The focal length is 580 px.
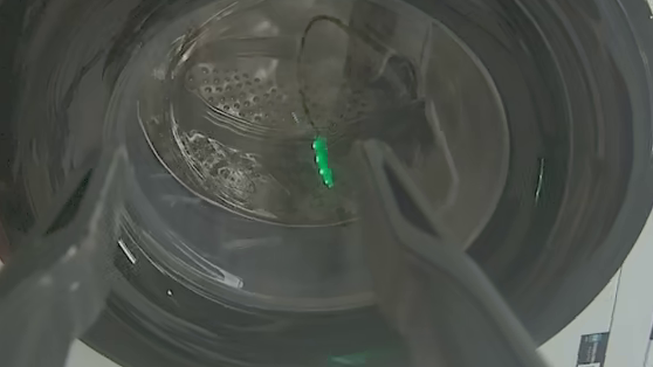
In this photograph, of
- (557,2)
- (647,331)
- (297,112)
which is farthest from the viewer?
(647,331)

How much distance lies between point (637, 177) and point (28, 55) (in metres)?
0.428

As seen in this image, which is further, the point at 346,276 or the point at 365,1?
the point at 346,276

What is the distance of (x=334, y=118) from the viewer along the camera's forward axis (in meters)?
0.480

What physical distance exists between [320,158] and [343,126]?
4.0 cm

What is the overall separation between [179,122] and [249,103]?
0.061 metres

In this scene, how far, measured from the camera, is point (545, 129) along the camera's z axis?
1.369 ft

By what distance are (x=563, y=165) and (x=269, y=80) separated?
0.225 m

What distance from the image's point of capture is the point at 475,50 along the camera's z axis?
391mm

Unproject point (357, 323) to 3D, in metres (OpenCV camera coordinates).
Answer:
(0.025, 0.124, 0.535)

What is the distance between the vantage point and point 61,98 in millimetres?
386

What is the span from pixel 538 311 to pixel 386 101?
20.9 cm

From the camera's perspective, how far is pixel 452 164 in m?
0.476

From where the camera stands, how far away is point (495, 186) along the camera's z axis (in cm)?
46.3

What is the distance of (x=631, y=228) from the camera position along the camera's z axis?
0.453m

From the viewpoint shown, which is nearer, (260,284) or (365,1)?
(365,1)

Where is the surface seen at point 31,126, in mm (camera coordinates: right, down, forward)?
(-216, -40, 394)

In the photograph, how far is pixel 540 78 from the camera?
0.395m

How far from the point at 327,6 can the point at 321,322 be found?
0.945 feet

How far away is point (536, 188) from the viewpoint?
44.9cm

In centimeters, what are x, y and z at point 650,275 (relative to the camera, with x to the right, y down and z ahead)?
(30.4, 8.5, 59.3)

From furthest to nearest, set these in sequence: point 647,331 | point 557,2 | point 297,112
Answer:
point 647,331, point 297,112, point 557,2
